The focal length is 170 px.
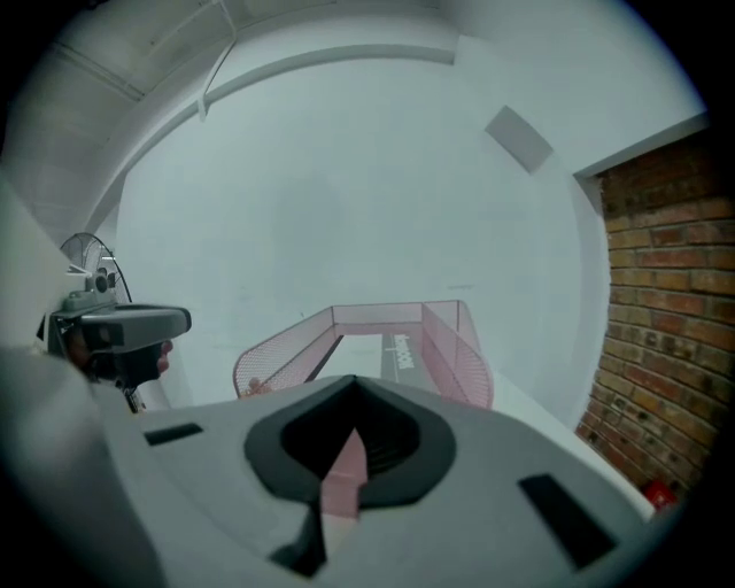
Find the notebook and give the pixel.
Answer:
(401, 357)

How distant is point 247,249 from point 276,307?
0.663ft

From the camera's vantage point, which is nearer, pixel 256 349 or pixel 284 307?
pixel 256 349

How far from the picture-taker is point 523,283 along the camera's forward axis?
438mm

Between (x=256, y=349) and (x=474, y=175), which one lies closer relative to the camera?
(x=256, y=349)

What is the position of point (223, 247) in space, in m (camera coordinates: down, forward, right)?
(-0.152, 0.469, -0.467)

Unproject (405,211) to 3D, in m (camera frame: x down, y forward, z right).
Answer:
(-0.222, 0.438, 0.111)

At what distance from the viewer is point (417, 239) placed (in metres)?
0.444

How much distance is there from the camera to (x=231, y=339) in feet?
1.629

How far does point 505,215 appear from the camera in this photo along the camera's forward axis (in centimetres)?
42.2

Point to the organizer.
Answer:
(458, 346)

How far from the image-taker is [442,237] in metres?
0.440

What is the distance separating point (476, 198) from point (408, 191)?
20.9cm

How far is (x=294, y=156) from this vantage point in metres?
0.432

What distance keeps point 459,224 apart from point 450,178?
0.143 m

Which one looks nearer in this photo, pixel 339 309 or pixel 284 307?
pixel 339 309

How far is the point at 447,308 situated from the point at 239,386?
15.87 inches

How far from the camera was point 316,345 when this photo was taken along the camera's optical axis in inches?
12.46

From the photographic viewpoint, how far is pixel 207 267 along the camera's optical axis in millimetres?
478
